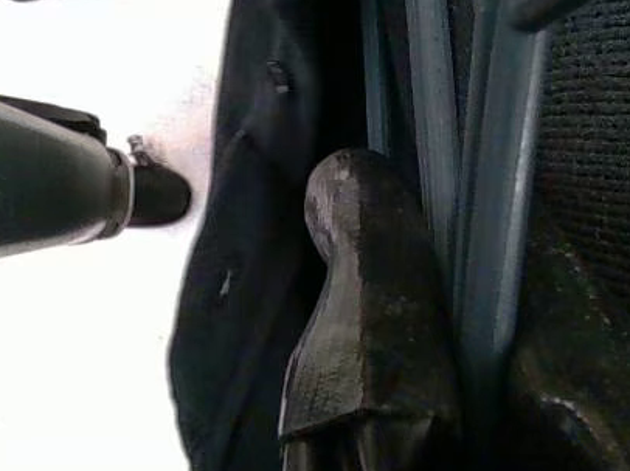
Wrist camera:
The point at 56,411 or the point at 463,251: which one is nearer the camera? the point at 463,251
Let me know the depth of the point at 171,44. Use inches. about 25.8in
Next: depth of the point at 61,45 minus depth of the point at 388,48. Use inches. about 21.1in
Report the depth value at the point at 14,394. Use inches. about 26.2in
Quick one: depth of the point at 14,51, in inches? about 25.1in
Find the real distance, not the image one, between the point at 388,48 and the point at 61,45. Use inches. about 24.7in
